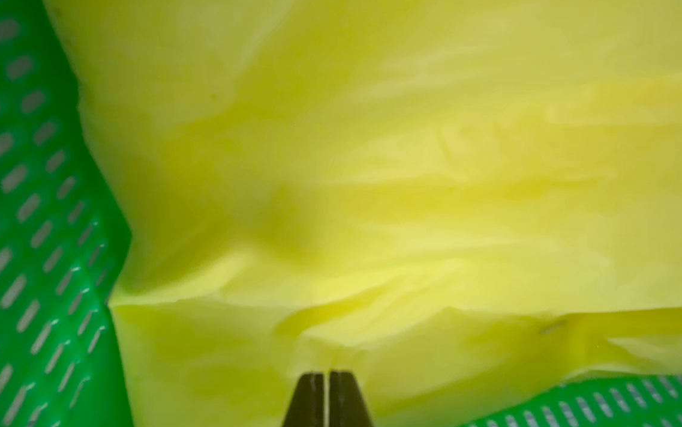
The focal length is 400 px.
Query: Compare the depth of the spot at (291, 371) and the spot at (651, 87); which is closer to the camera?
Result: The spot at (651, 87)
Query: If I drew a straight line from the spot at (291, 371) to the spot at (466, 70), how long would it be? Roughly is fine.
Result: 98 mm
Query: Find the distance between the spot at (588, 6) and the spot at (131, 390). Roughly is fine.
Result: 154 mm
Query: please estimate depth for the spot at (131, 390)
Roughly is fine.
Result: 127 mm
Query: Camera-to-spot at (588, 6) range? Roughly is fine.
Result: 83 mm
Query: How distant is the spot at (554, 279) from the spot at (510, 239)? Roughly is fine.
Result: 27 mm
